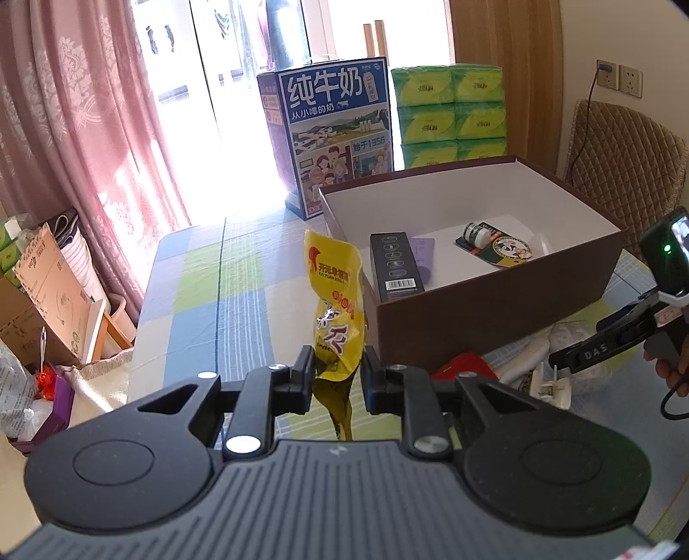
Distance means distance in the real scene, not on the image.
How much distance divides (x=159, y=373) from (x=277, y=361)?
0.163 meters

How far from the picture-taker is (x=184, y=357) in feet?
1.219

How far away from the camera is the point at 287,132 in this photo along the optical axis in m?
0.489

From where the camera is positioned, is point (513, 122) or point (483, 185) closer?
point (483, 185)

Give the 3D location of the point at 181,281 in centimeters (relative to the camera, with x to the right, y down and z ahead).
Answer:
(-26.6, 1.1, 50.0)

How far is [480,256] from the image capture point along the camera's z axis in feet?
1.454

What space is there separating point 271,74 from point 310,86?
0.068 meters

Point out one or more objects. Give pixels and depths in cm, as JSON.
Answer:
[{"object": "small white-capped bottle", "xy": [473, 233], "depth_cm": 44.9}, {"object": "brown box", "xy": [495, 309], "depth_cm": 27.2}, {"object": "tabletop", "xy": [242, 276], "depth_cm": 48.9}, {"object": "blue milk carton", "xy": [331, 134], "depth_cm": 53.1}, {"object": "black carton", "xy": [394, 266], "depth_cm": 32.9}, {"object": "yellow snack pouch", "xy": [333, 301], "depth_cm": 14.2}]

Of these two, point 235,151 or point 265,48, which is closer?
point 235,151

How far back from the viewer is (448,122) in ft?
1.984

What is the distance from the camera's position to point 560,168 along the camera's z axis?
0.908 metres

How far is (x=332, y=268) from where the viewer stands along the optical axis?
5.84 inches

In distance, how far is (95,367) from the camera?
712mm

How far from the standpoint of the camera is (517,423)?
0.201ft

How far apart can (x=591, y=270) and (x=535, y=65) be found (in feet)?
2.581

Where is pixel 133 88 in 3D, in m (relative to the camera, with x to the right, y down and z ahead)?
(-0.859, -0.784, 0.977)

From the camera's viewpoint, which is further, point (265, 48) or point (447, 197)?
point (265, 48)

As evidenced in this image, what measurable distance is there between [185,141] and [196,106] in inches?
8.23
